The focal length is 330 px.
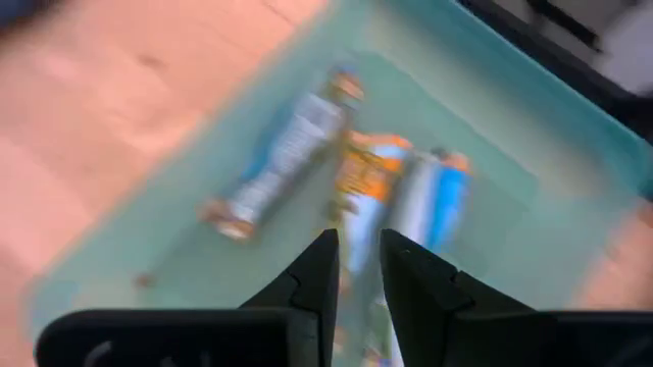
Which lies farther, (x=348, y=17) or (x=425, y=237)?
(x=348, y=17)

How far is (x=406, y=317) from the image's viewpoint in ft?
0.27

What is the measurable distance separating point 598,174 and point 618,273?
0.07 m

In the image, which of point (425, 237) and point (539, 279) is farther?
point (539, 279)

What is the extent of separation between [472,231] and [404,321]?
0.517ft

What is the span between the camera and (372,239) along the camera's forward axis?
0.19m

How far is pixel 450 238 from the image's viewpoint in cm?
21.8

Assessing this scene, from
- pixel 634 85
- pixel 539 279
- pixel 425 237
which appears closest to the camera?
pixel 425 237

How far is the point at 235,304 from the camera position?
0.20 meters

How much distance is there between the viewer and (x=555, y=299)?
8.43 inches

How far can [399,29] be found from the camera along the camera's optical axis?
250 millimetres

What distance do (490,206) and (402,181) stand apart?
0.07m

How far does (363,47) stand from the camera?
0.805 feet

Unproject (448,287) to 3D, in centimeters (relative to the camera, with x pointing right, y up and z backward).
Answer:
(2.4, -2.1, -6.6)

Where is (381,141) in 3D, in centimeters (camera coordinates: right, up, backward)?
(3.2, 2.8, -20.4)

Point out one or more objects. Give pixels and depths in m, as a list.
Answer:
- teal tray (123, 266): 0.202 m

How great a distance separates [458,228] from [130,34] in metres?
0.27

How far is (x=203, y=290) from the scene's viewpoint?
20.2 centimetres
